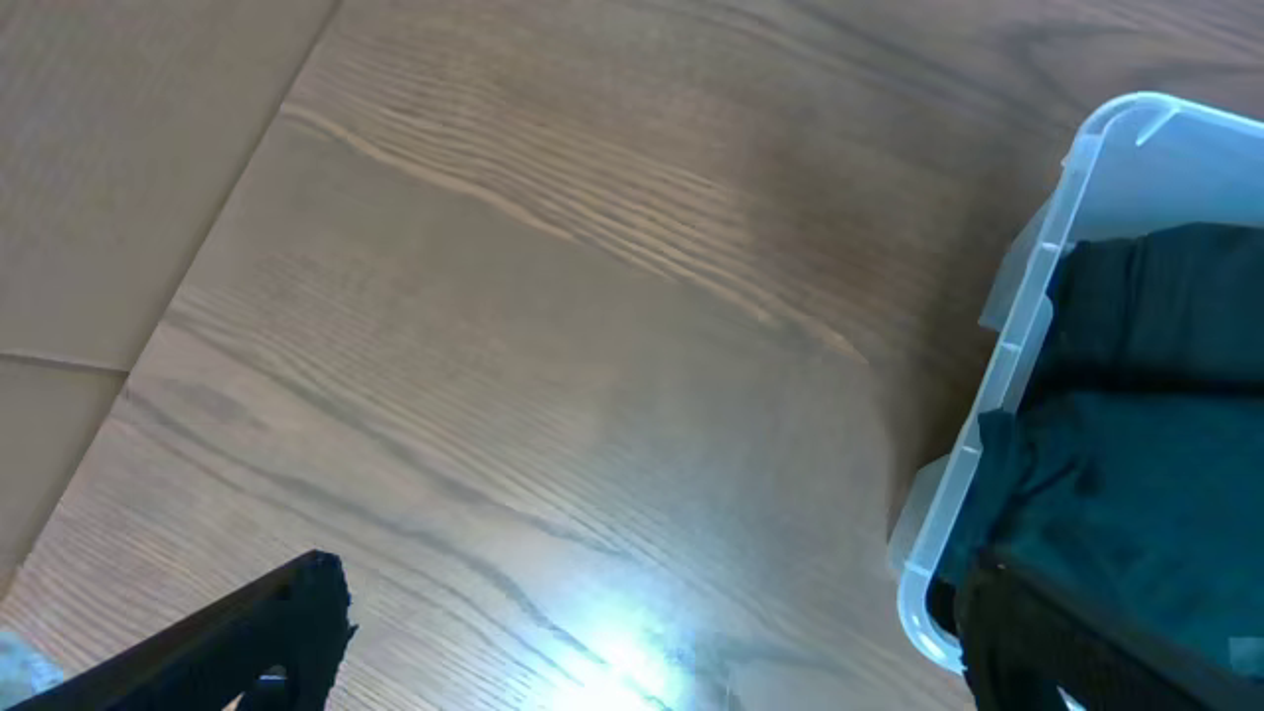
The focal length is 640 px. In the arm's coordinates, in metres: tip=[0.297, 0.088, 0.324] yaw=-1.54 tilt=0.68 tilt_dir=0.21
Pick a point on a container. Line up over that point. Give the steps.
Container: at (1166, 158)
Spot straight below the gripper: (704, 513)
Offset right in the image ≈ 0.240 m
Offset up in the image ≈ 0.181 m
Image right, in the arm's axes = (cos(yaw), sin(yaw)) = (cos(-1.54), sin(-1.54)) = (0.031, -1.000)
Image up, in the arm's axes = (-sin(yaw), cos(yaw)) = (1.000, 0.031)
Move = offset right · image right + offset up · image up = 0.240 · (0.031, -1.000) + 0.181 · (1.000, 0.031) = (0.188, -0.234) m
Target = tip + move = (0.297, 0.088) + (0.188, -0.234) = (0.485, -0.146) m
Length of the move = √(0.188² + (-0.234)²) = 0.300 m
Lined up already (within 0.02 m)? 0.300 ≥ 0.02, so no
